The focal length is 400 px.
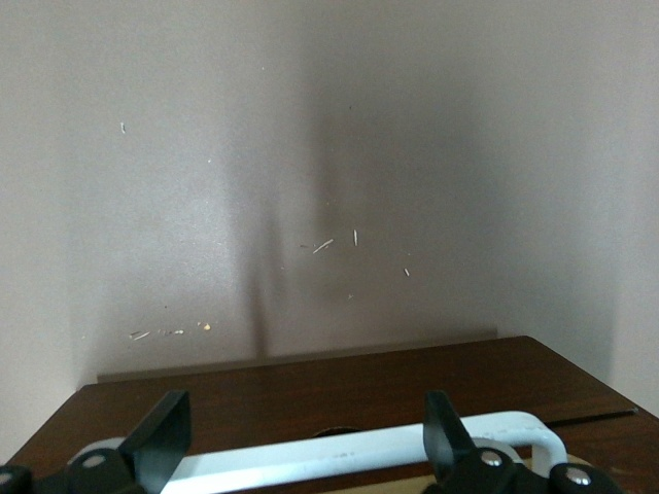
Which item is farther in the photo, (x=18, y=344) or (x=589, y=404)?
(x=18, y=344)

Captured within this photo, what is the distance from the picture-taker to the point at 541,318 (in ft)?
1.05

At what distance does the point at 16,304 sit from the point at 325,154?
9.01 inches

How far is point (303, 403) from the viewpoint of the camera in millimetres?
242

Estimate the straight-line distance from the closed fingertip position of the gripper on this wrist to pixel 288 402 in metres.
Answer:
0.09

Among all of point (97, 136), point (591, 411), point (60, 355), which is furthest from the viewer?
point (60, 355)

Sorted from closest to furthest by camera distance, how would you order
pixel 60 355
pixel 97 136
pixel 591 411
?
pixel 591 411 → pixel 97 136 → pixel 60 355

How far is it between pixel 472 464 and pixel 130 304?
24.5 centimetres

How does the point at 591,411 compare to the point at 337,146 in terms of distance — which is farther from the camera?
the point at 337,146

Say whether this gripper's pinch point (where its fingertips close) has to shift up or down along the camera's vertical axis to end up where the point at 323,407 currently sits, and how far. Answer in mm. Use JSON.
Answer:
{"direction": "down", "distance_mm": 30}

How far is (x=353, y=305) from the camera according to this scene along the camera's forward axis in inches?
11.65

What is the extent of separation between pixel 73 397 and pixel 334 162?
23.5cm

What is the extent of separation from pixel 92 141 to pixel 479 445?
27.1cm

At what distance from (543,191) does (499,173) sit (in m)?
0.04

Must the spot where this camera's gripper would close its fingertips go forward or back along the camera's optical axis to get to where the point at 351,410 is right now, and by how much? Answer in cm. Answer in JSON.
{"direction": "forward", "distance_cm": 6.8}

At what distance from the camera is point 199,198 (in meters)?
0.27

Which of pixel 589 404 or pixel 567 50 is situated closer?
pixel 589 404

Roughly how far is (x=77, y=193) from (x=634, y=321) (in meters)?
0.44

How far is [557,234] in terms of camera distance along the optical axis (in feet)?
1.01

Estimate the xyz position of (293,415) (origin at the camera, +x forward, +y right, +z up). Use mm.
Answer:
(230, -22, -95)

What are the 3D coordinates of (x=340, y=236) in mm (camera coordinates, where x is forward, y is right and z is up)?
(285, 5, 11)

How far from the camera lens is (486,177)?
292 millimetres

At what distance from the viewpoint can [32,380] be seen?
0.896ft

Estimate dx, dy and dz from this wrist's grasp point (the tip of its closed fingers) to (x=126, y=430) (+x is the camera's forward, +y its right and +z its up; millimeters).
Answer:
(59, -106, -39)

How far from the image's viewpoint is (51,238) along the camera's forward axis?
258 millimetres

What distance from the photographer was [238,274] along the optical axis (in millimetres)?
280

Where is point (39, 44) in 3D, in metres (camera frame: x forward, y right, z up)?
(0.237, -0.175, 0.124)
